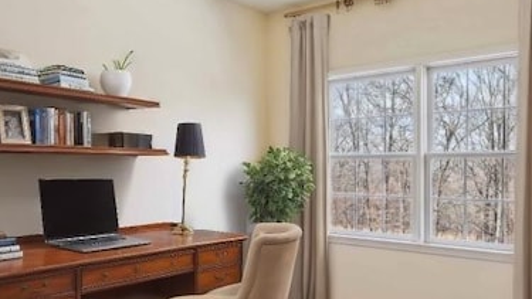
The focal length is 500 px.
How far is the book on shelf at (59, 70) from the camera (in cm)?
266.0
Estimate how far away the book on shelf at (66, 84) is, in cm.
265.4
